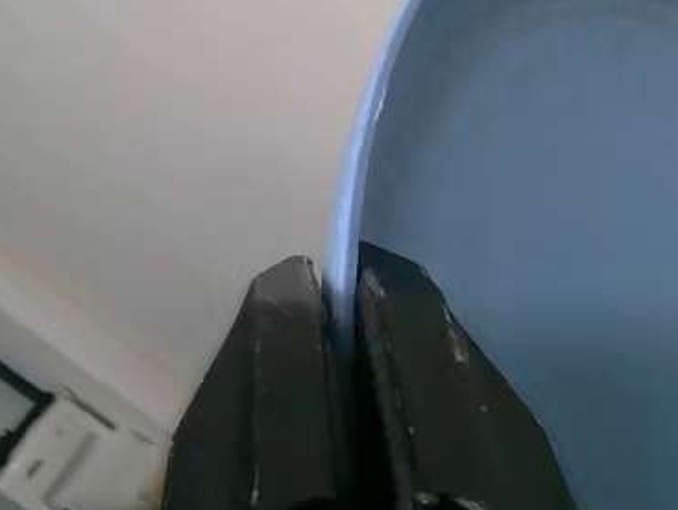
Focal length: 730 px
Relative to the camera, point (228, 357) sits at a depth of 71 mm.
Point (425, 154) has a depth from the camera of 121 mm.
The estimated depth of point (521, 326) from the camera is 131 mm.
